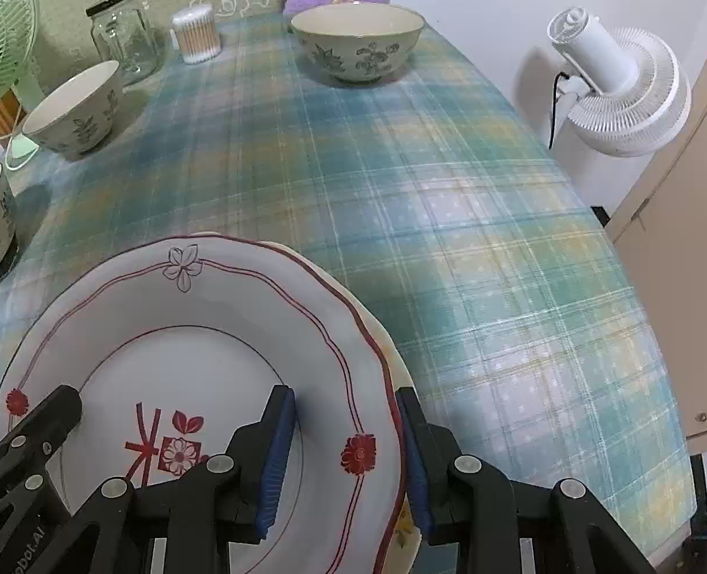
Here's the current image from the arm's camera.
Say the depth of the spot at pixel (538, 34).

~51 cm.

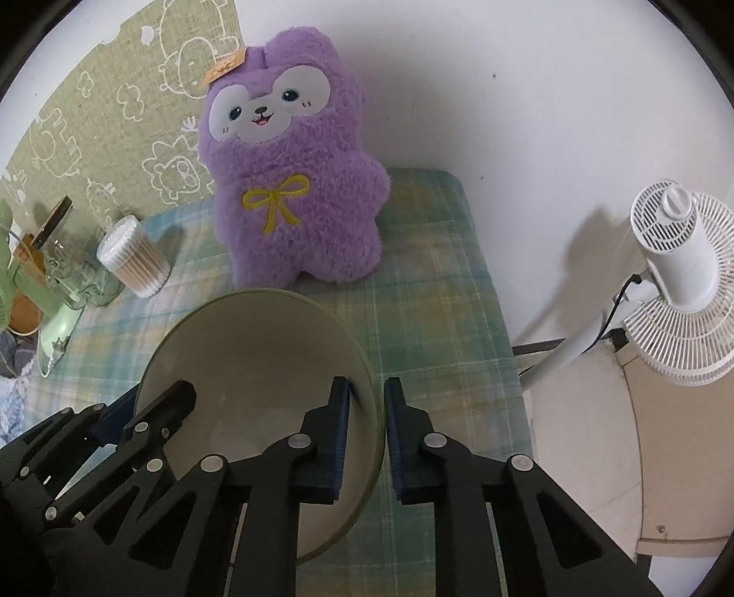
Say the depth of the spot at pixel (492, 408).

~15 cm.

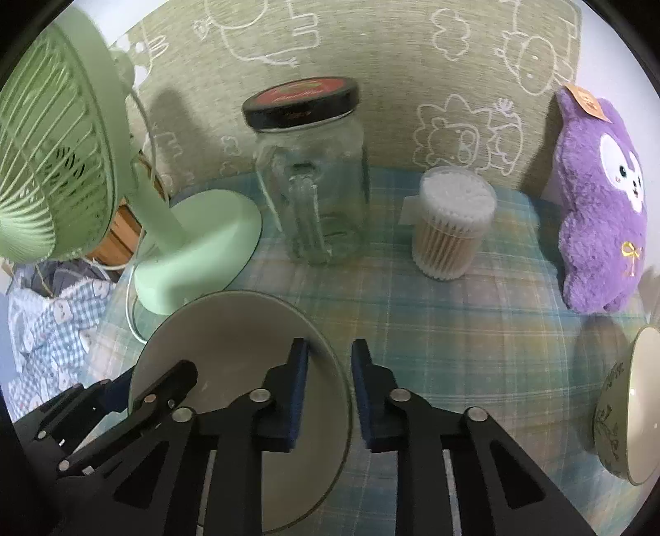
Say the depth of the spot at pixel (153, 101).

~20 cm.

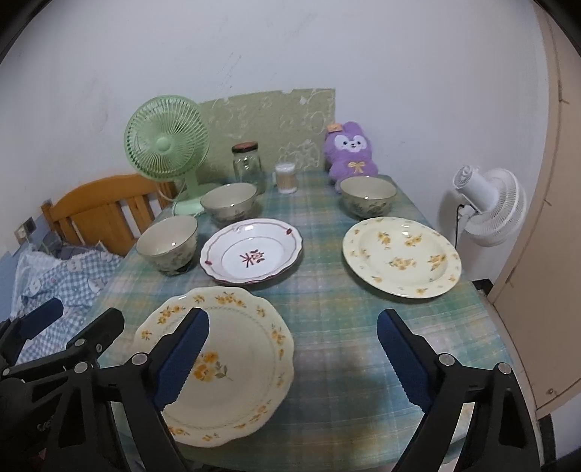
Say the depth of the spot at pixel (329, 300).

~32 cm.

